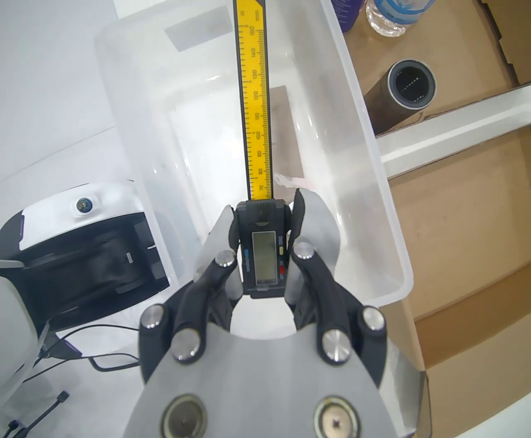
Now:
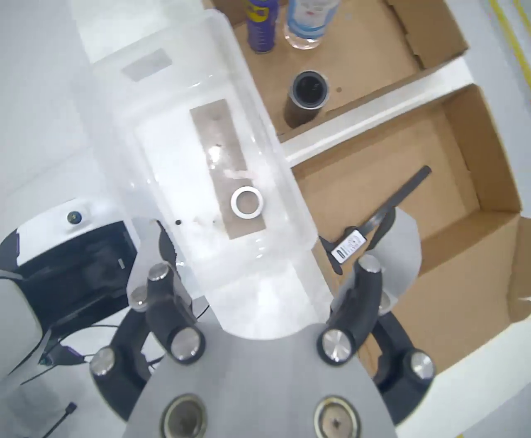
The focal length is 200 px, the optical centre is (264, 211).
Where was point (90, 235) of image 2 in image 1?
[101, 225]
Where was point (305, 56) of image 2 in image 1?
[387, 45]
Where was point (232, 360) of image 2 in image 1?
on the gripper
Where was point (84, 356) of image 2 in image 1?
[81, 353]
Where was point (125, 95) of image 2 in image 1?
[162, 68]
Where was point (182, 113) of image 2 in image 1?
[230, 98]
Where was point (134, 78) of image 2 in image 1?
[178, 46]
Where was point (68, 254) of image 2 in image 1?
[75, 242]
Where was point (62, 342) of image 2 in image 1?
[59, 335]
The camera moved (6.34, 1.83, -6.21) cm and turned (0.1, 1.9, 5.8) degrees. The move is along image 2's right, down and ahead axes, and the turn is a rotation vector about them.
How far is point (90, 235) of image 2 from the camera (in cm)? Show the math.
Same point in image 1: (101, 225)
Lens distortion: too large to triangulate
Depth ≈ 69.7 cm
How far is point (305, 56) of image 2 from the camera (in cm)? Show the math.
Same point in image 1: (387, 45)
Lens distortion: too large to triangulate
Depth ≈ 30.6 cm
